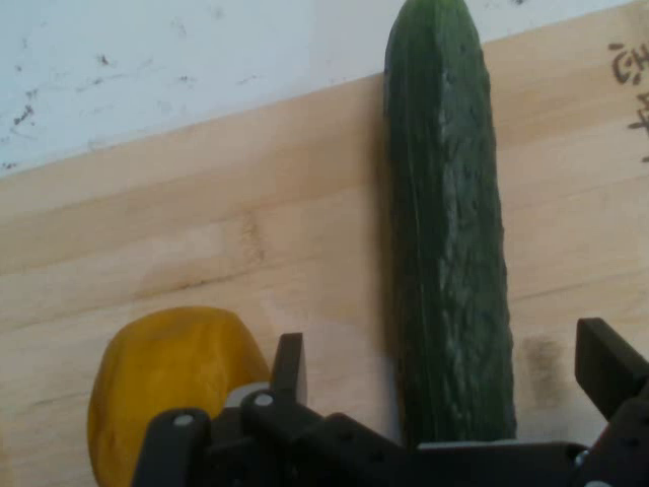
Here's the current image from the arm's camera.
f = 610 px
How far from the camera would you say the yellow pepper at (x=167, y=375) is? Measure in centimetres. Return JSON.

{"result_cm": 18.1}

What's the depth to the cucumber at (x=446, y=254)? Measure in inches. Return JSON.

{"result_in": 7.6}

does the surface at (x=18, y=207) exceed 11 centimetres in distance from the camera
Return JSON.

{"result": true}

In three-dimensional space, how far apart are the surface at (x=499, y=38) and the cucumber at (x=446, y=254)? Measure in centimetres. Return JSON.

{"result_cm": 10.8}

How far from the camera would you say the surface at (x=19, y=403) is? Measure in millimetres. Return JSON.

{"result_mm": 243}

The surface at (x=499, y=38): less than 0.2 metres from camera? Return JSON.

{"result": false}

